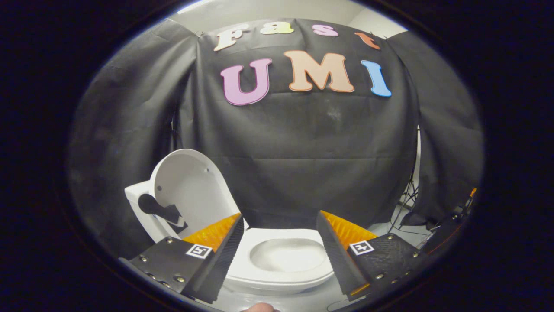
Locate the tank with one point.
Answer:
(135,196)

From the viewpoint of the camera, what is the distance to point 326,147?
67.6 centimetres

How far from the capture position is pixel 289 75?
598mm

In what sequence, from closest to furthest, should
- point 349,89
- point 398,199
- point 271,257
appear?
point 271,257 < point 349,89 < point 398,199

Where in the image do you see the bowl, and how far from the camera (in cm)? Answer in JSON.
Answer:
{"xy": [287, 255], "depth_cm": 44.7}

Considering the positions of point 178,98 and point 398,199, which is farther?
point 398,199

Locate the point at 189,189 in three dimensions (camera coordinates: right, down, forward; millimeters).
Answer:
(-290, 101, 381)

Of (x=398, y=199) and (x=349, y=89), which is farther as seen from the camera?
(x=398, y=199)

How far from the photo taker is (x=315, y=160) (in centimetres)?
69.2

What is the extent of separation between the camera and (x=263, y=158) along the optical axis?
727 millimetres

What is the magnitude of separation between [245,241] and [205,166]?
38.9 centimetres

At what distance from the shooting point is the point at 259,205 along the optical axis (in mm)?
792

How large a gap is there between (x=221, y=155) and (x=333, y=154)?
0.60 meters

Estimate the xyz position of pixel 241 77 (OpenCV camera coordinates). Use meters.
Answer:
(-0.218, -0.545, 0.646)

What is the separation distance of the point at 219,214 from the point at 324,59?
1.01 m

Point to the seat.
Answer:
[281, 271]

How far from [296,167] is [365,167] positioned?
37.5 centimetres

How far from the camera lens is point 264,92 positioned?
65.3 cm

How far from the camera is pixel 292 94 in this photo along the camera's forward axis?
0.64 meters

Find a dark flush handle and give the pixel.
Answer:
(158,209)

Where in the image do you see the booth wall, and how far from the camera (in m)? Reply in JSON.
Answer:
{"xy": [303, 164], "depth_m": 0.704}

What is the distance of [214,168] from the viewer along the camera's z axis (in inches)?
20.38

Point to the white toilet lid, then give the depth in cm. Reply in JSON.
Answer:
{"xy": [190, 190], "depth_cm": 38.3}
